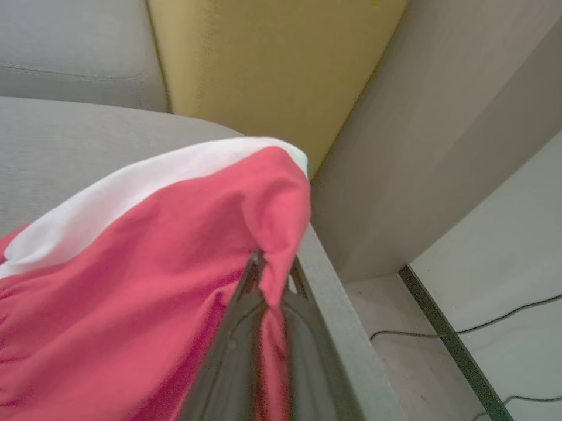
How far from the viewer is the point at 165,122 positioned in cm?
33.9

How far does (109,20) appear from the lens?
0.52 metres

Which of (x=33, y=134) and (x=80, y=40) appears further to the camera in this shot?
(x=80, y=40)

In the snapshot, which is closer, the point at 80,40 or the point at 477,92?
the point at 477,92

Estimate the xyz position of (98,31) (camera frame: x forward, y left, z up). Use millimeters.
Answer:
(471, 298, 293)

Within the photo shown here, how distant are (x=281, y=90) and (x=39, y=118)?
313mm

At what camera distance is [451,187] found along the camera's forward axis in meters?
0.52

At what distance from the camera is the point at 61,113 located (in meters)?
0.28

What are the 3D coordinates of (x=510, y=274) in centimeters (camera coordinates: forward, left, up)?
(58.6, -46.7, -13.0)

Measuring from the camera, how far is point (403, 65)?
47.3cm

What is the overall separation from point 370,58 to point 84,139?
0.42 metres

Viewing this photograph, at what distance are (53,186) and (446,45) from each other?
1.631 ft

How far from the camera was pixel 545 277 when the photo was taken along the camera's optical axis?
537 mm

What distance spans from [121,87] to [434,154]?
1.569 feet

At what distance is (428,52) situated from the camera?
17.35 inches

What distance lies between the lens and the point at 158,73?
504 millimetres

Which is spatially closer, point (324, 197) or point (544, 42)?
point (544, 42)
